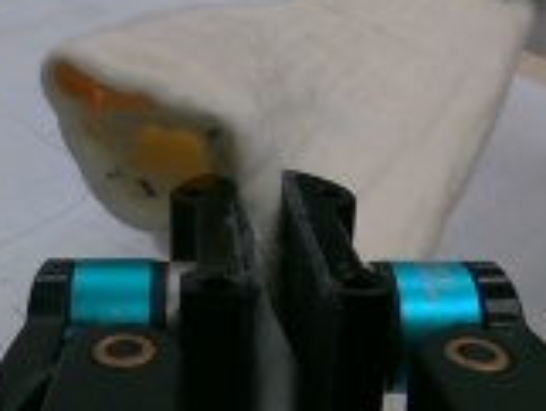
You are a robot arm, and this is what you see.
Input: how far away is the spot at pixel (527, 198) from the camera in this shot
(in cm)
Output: I'd estimate 41.5 cm.
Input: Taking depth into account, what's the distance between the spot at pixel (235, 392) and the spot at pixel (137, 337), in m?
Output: Around 0.015 m, point to point.
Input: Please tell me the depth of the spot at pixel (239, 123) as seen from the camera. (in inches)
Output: It's 4.9 in away.
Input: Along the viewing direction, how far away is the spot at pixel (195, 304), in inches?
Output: Its depth is about 3.1 in.
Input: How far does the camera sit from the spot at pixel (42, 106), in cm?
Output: 39.3 cm, roughly.
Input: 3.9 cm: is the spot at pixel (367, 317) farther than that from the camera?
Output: Yes.
